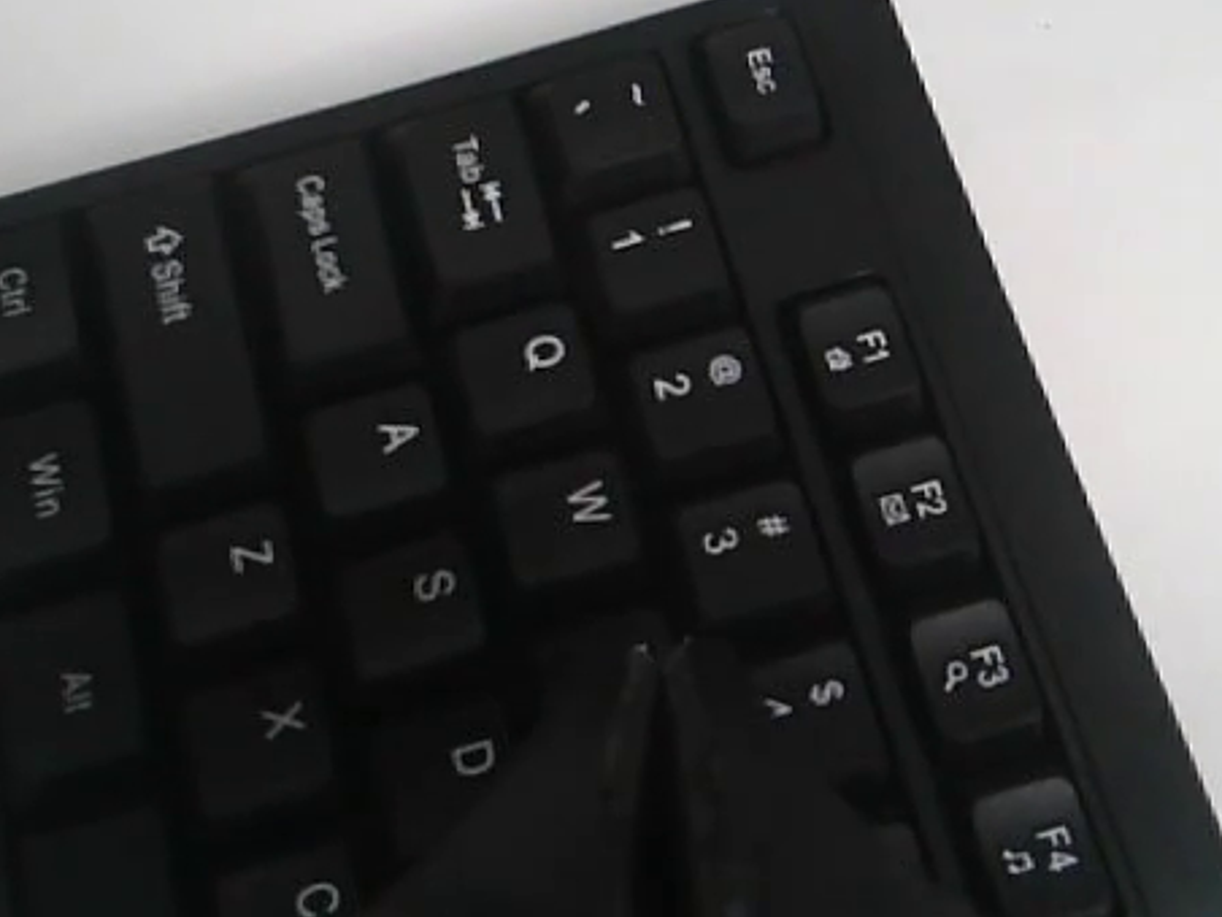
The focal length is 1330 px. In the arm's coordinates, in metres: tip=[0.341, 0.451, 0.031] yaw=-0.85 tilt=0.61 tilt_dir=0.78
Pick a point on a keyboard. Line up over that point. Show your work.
Keyboard: pixel (266, 442)
Spot straight below the gripper: (657, 805)
Error right in the image ≈ -0.047 m
Error up in the image ≈ 0.041 m
Image right, in the arm's axes = (cos(yaw), sin(yaw)) = (cos(-0.85), sin(-0.85)) = (0.660, -0.751)
Image up, in the arm's axes = (-sin(yaw), cos(yaw)) = (0.751, 0.660)
Move = error right × image right + error up × image up = -0.047 × (0.660, -0.751) + 0.041 × (0.751, 0.660) = (0.000, 0.062) m
Goal = tip + move = (0.341, 0.451) + (0.000, 0.062) = (0.341, 0.513) m
Distance to move = √(0.000² + 0.062²) = 0.062 m
Lined up before the move (within 0.02 m)? 0.062 ≥ 0.02, so no
